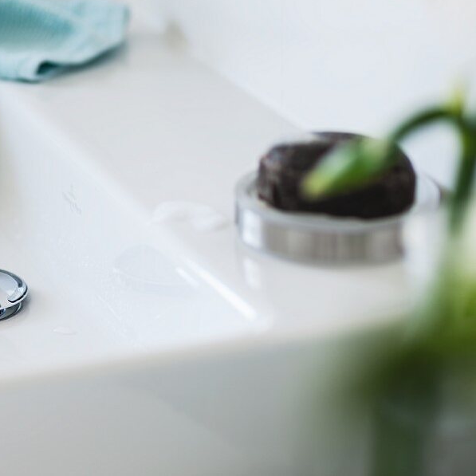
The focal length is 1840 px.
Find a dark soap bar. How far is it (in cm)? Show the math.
Position in the image: (343, 204)
Endpoints: (258, 171), (415, 194)
Size in pixels = √((415 - 258)² + (194 - 171)²) = 159 px
Physical size ≈ 7.9 cm
Distance = focal length · physical size / size in pixels = 1840 · 7.9 / 159 = 91.4 cm
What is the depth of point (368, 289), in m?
0.928
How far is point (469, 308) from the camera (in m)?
0.593
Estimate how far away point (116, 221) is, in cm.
108.7
